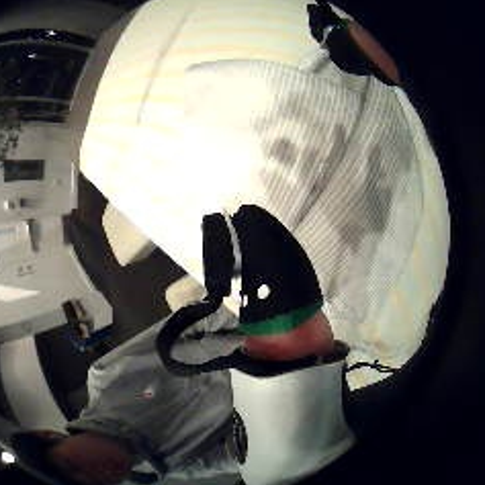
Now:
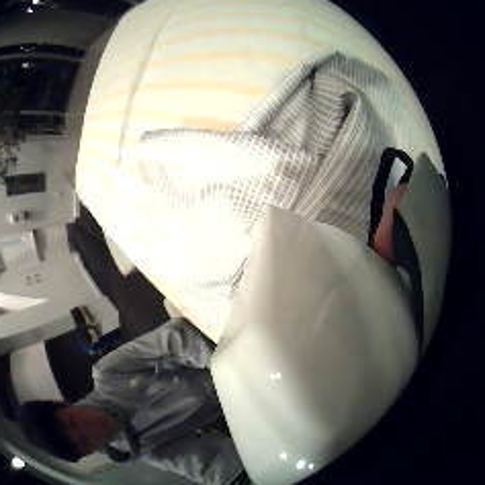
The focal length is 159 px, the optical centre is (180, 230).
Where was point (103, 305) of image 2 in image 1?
[96, 300]
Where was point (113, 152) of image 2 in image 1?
[132, 113]
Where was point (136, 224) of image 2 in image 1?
[154, 183]
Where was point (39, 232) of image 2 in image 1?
[34, 222]
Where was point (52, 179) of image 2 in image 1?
[51, 166]
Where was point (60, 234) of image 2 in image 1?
[55, 225]
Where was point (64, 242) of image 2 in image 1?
[59, 234]
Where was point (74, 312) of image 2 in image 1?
[66, 305]
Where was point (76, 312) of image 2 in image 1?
[68, 305]
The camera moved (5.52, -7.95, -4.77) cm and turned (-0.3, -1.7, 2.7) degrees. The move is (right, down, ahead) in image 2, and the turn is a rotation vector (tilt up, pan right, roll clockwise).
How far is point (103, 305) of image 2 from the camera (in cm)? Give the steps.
Same point in image 1: (96, 300)
Lens distortion: too large to triangulate
Estimated depth ~ 234.3 cm
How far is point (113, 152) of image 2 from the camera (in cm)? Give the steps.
Same point in image 1: (132, 113)
Lens distortion: too large to triangulate
Estimated depth ~ 38.3 cm
